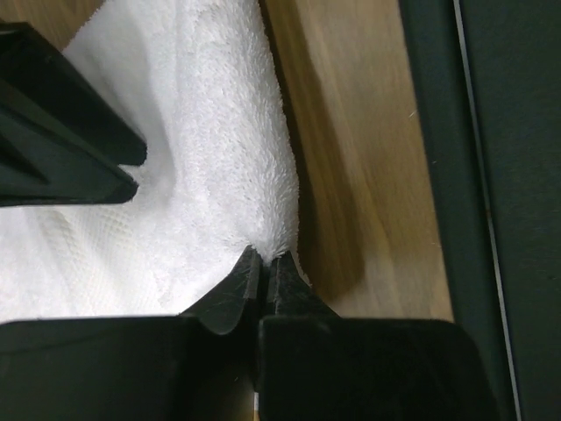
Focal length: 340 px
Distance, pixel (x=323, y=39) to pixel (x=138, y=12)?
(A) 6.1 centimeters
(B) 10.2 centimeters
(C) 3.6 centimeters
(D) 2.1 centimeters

(B) 10.2 centimeters

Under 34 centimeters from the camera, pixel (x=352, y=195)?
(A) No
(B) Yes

(B) Yes

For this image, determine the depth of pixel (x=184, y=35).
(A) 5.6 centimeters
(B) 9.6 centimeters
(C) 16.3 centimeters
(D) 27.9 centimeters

(C) 16.3 centimeters

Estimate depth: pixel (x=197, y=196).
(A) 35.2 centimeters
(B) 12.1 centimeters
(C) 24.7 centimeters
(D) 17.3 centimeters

(D) 17.3 centimeters

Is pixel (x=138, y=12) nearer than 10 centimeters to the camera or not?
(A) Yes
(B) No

(B) No

